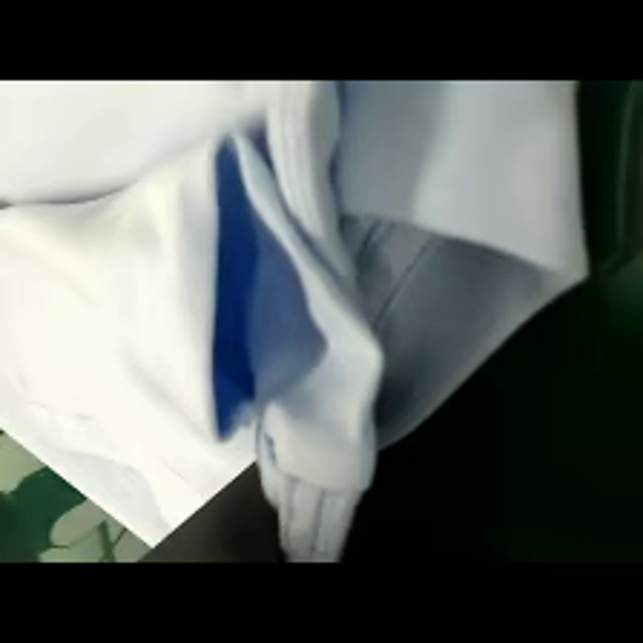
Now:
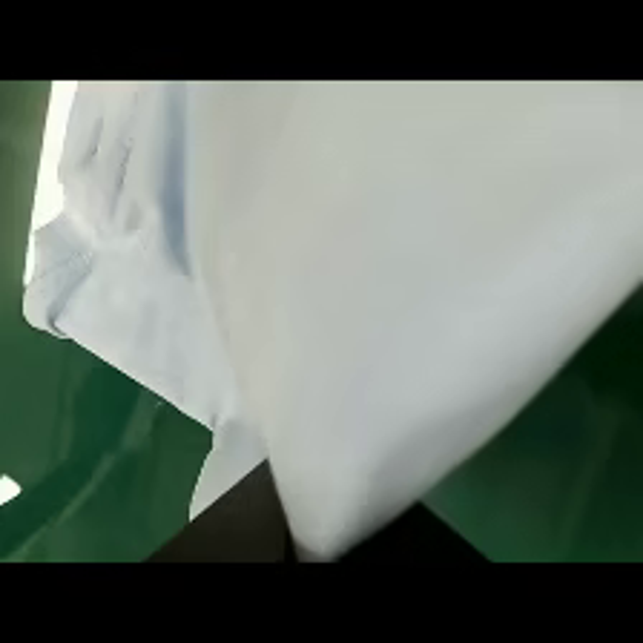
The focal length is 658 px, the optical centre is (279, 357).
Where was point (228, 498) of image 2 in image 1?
on the gripper
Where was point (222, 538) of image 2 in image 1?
on the gripper
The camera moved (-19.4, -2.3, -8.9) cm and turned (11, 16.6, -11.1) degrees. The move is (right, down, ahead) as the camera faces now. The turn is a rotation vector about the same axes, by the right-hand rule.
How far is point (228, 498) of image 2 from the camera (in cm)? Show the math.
In image 1: it moves with the camera, so can't triangulate
Depth by eye ≈ 12.7 cm
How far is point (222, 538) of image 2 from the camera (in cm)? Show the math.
In image 1: it moves with the camera, so can't triangulate
Depth by eye ≈ 11.2 cm
